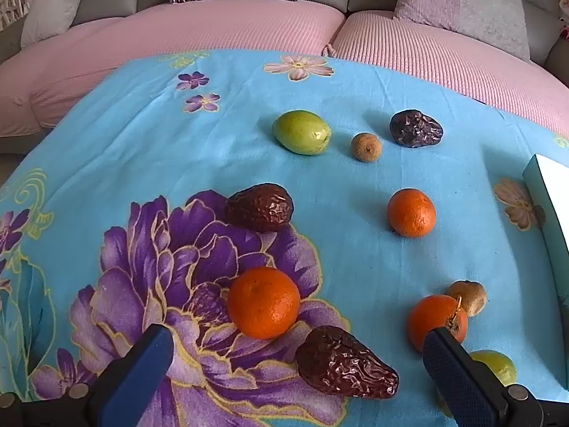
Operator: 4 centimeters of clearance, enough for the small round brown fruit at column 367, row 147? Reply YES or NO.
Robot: YES
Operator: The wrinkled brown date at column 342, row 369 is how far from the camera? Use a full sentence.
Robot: The distance from the camera to the wrinkled brown date at column 342, row 369 is 12.5 centimeters.
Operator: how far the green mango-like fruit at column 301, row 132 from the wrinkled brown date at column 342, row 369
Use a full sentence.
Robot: The direct distance between the green mango-like fruit at column 301, row 132 and the wrinkled brown date at column 342, row 369 works out to 18.3 centimeters.
